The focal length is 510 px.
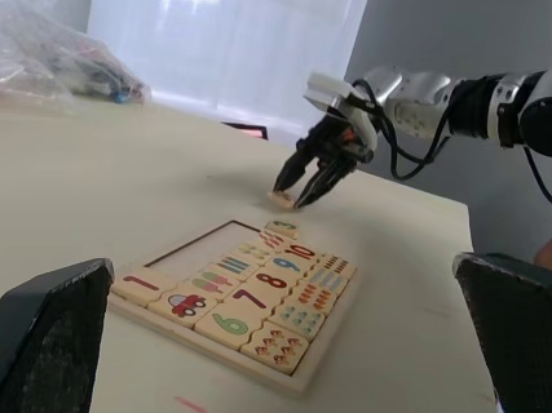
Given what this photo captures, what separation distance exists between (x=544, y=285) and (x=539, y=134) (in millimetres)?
438

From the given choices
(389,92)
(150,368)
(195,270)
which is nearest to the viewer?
(150,368)

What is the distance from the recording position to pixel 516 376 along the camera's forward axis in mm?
85

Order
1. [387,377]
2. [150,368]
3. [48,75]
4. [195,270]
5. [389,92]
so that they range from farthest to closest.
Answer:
[48,75] → [389,92] → [195,270] → [387,377] → [150,368]

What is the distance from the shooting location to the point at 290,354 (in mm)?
257

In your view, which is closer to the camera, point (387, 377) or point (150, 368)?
point (150, 368)

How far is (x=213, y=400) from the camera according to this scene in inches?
8.25

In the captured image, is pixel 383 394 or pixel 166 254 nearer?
pixel 383 394

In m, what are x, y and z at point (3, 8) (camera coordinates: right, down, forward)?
(-0.380, -0.277, 0.689)

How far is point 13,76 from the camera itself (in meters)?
0.629

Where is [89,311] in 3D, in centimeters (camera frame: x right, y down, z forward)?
(-3.3, 1.9, 8.7)

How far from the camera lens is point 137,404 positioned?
19.5cm

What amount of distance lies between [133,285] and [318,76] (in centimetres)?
32.0

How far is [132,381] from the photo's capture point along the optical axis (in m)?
0.206

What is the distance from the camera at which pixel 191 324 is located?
10.10 inches

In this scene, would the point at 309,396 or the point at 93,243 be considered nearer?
the point at 309,396

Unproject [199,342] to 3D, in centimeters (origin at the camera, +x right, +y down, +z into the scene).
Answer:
(-3.7, 6.7, 24.6)

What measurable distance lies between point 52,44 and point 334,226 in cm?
55.3

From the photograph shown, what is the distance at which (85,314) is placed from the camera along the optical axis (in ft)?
0.280

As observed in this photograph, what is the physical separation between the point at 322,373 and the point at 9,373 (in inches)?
8.36

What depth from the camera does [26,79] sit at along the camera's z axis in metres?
0.663

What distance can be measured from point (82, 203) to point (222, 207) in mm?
132

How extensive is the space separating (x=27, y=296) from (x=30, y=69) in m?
0.714
